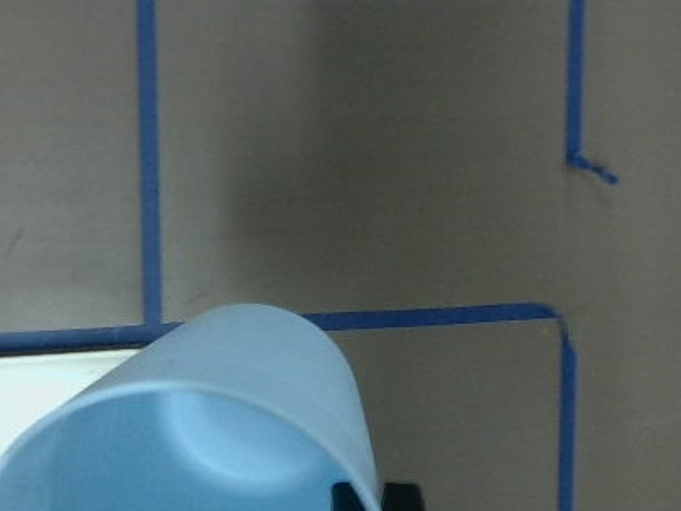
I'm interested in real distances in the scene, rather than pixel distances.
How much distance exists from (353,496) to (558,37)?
36.4cm

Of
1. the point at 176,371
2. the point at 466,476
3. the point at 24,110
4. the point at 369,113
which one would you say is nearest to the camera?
the point at 176,371

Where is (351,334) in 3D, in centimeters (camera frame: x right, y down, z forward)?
(0.6, 4.5, 44.1)

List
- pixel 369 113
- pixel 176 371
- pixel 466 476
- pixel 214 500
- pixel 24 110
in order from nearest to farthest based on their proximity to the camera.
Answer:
pixel 176 371
pixel 214 500
pixel 24 110
pixel 369 113
pixel 466 476

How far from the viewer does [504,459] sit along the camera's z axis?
0.464 m

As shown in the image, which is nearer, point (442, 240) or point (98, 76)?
point (98, 76)

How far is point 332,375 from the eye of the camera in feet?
0.599

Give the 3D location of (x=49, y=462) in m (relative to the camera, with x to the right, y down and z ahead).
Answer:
(-0.061, 0.044, 0.164)

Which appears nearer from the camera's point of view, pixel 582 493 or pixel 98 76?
pixel 98 76

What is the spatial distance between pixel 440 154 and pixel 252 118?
0.108m

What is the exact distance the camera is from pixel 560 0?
0.446 meters

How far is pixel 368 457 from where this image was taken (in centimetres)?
15.5

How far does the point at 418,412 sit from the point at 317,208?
0.132 metres

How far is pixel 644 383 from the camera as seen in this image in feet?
1.562

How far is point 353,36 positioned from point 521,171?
0.403 feet

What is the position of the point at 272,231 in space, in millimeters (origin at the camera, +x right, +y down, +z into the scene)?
(-38, -13, 428)

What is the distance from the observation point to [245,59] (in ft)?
1.371

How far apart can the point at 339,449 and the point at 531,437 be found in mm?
355

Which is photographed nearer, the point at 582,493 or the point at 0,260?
the point at 0,260

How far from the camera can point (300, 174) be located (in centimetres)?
42.9

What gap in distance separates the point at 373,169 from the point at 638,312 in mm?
183

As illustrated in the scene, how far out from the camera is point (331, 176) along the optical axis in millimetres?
431

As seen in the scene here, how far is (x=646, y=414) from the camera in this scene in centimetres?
47.8
